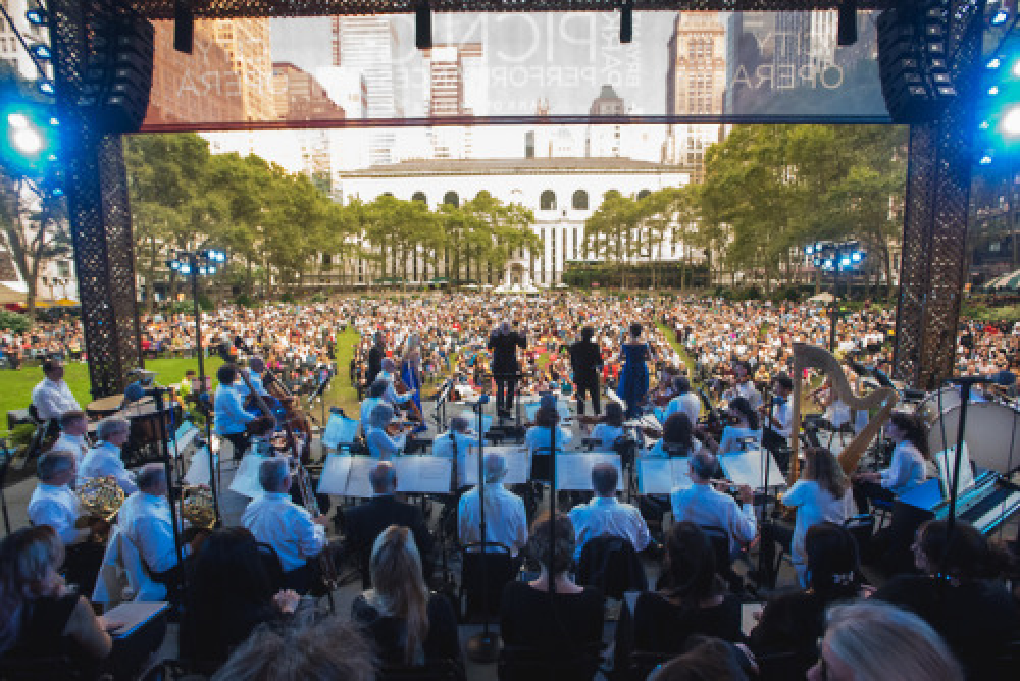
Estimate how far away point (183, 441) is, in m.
5.39
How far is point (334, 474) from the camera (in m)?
4.35
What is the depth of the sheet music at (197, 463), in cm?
465.0
